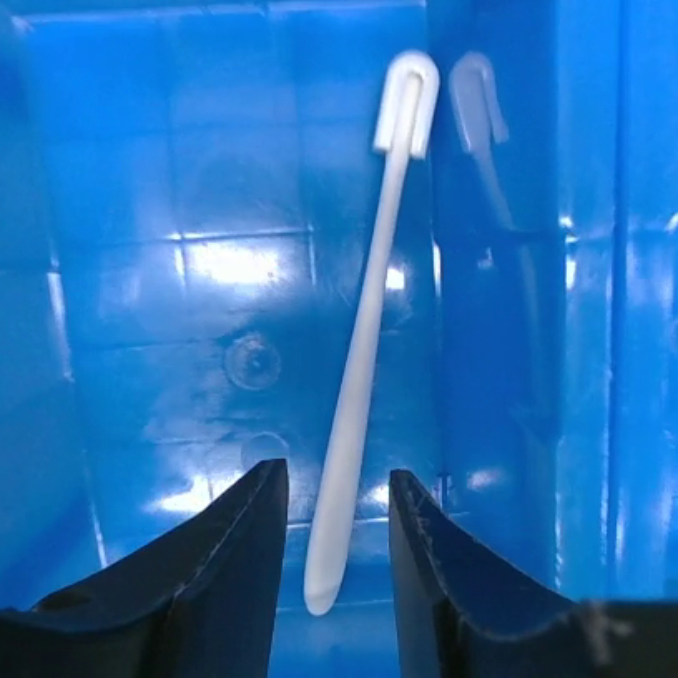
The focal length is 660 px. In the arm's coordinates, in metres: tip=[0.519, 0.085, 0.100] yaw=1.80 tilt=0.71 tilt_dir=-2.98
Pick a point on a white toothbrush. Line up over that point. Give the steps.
White toothbrush: pixel (411, 90)
Where the gripper would land: (333, 422)
Gap right in the picture ~ 0.023 m
Gap up in the picture ~ 0.102 m
Picture right, in the arm's axes = (cos(yaw), sin(yaw)) = (cos(1.80), sin(1.80)) = (-0.227, 0.974)
Picture up, in the arm's axes = (-sin(yaw), cos(yaw)) = (-0.974, -0.227)
Move = gap right * picture right + gap up * picture up = 0.023 * (-0.227, 0.974) + 0.102 * (-0.974, -0.227) = (-0.105, -0.001) m
Goal = tip + move = (0.519, 0.085) + (-0.105, -0.001) = (0.414, 0.084) m
Distance to move = sqrt((-0.105)**2 + (-0.001)**2) = 0.105 m
Already lined up (within 0.02 m)? 0.105 >= 0.02, so no
